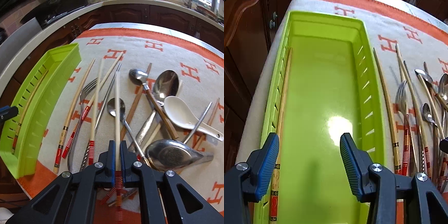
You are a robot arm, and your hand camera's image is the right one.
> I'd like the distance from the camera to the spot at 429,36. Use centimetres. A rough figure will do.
The camera is 35 cm from the spot at 429,36.
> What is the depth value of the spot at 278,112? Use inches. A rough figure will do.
It's 7 in away.
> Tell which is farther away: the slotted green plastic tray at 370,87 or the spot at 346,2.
The spot at 346,2, I'd say.
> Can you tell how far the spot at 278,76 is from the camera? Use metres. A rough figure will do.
The camera is 0.16 m from the spot at 278,76.
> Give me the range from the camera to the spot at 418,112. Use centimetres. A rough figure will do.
Roughly 23 cm.
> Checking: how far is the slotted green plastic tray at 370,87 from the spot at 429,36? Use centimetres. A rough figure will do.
Straight line: 33 cm.
